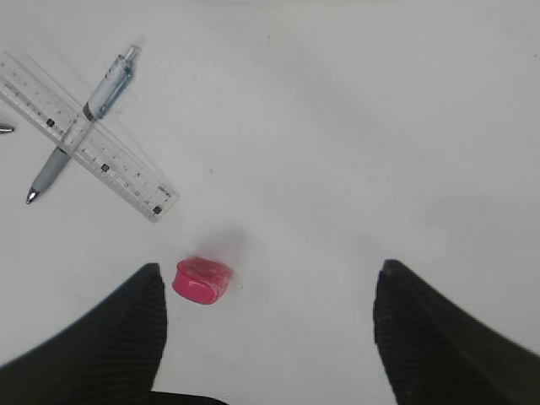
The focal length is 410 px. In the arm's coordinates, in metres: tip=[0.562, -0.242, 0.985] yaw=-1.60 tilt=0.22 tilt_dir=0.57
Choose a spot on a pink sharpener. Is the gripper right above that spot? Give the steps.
Pink sharpener: pixel (201, 281)
Spot straight below the gripper: (294, 156)
Offset right in the picture ≈ -0.064 m
Offset up in the picture ≈ -0.085 m
Picture right, in the arm's axes = (cos(yaw), sin(yaw)) = (cos(-1.60), sin(-1.60)) = (-0.029, -1.000)
Picture up, in the arm's axes = (-sin(yaw), cos(yaw)) = (1.000, -0.029)
Move = offset right × picture right + offset up × picture up = -0.064 × (-0.029, -1.000) + (-0.085) × (1.000, -0.029) = (-0.083, 0.066) m
Target = tip + move = (0.562, -0.242) + (-0.083, 0.066) = (0.479, -0.176) m
Distance to move = √((-0.083)² + 0.066²) = 0.106 m
Lined up (within 0.02 m)? 0.106 ≥ 0.02, so no
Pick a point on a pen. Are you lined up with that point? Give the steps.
Pen: pixel (107, 89)
Spot straight below the gripper: (294, 156)
Offset right in the picture ≈ -0.138 m
Offset up in the picture ≈ 0.048 m
Picture right, in the arm's axes = (cos(yaw), sin(yaw)) = (cos(-1.60), sin(-1.60)) = (-0.029, -1.000)
Picture up, in the arm's axes = (-sin(yaw), cos(yaw)) = (1.000, -0.029)
Move = offset right × picture right + offset up × picture up = -0.138 × (-0.029, -1.000) + 0.048 × (1.000, -0.029) = (0.052, 0.137) m
Target = tip + move = (0.562, -0.242) + (0.052, 0.137) = (0.614, -0.105) m
Distance to move = √(0.052² + 0.137²) = 0.147 m
Lined up (within 0.02 m)? 0.147 ≥ 0.02, so no
